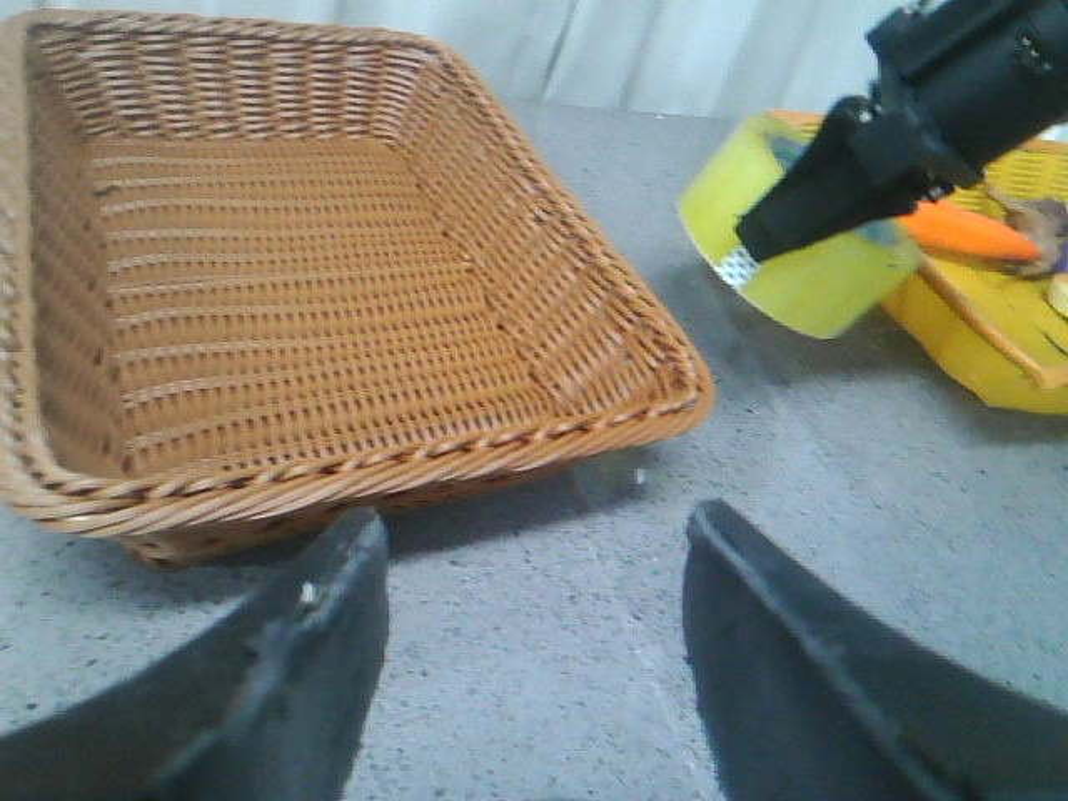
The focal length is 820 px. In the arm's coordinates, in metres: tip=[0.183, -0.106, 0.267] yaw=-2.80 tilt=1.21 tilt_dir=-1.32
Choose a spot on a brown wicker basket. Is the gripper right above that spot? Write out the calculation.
Brown wicker basket: pixel (306, 287)
Where the gripper would land: below the picture
Gap right in the picture ≈ -0.067 m
Gap up in the picture ≈ 0.252 m
Picture right, in the arm's axes = (cos(yaw), sin(yaw)) = (cos(-2.80), sin(-2.80)) = (-0.942, -0.335)
Picture up, in the arm's axes = (-sin(yaw), cos(yaw)) = (0.335, -0.942)
Move = gap right * picture right + gap up * picture up = -0.067 * (-0.942, -0.335) + 0.252 * (0.335, -0.942) = (0.148, -0.215) m
Target = tip + move = (0.183, -0.106) + (0.148, -0.215) = (0.331, -0.321) m
Length of the move = sqrt(0.148^2 + (-0.215)^2) = 0.261 m
Lined up (within 0.02 m)? 0.261 >= 0.02, so no
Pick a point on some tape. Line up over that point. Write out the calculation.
Tape: pixel (821, 287)
Where the gripper would land: below the picture
Gap right in the picture ≈ 0.161 m
Gap up in the picture ≈ 0.242 m
Picture right, in the arm's axes = (cos(yaw), sin(yaw)) = (cos(-2.80), sin(-2.80)) = (-0.942, -0.335)
Picture up, in the arm's axes = (-sin(yaw), cos(yaw)) = (0.335, -0.942)
Move = gap right * picture right + gap up * picture up = 0.161 * (-0.942, -0.335) + 0.242 * (0.335, -0.942) = (-0.071, -0.282) m
Target = tip + move = (0.183, -0.106) + (-0.071, -0.282) = (0.112, -0.388) m
Length of the move = sqrt((-0.071)^2 + (-0.282)^2) = 0.291 m
Lined up before moving (within 0.02 m)? 0.291 >= 0.02, so no
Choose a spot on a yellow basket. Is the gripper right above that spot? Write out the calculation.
Yellow basket: pixel (985, 324)
Where the gripper would land: below the picture
Gap right in the picture ≈ 0.266 m
Gap up in the picture ≈ 0.265 m
Picture right, in the arm's axes = (cos(yaw), sin(yaw)) = (cos(-2.80), sin(-2.80)) = (-0.942, -0.335)
Picture up, in the arm's axes = (-sin(yaw), cos(yaw)) = (0.335, -0.942)
Move = gap right * picture right + gap up * picture up = 0.266 * (-0.942, -0.335) + 0.265 * (0.335, -0.942) = (-0.162, -0.339) m
Target = tip + move = (0.183, -0.106) + (-0.162, -0.339) = (0.021, -0.445) m
Length of the move = sqrt((-0.162)^2 + (-0.339)^2) = 0.376 m
Lined up (within 0.02 m)? 0.376 >= 0.02, so no
